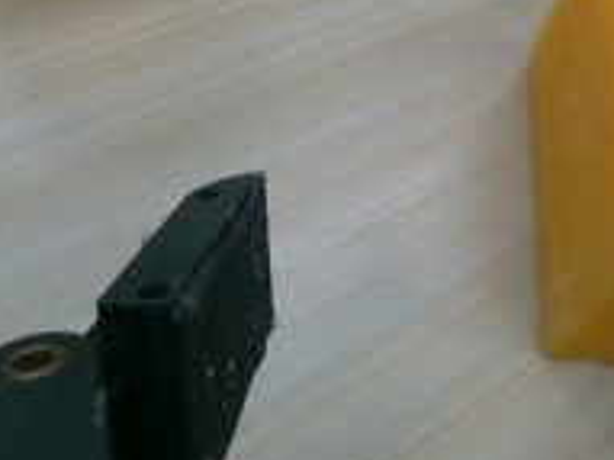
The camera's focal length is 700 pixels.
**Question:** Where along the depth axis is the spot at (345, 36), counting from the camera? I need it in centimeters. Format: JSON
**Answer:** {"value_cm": 22.1}

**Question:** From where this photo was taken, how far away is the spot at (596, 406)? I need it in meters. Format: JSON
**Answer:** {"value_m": 0.174}

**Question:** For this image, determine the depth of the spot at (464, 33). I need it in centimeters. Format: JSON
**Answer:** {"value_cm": 23.1}

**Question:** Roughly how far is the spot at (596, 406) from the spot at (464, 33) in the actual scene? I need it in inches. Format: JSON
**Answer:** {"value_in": 5.1}

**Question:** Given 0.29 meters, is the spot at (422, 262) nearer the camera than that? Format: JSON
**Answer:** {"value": true}

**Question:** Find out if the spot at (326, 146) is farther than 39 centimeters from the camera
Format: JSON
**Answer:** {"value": false}

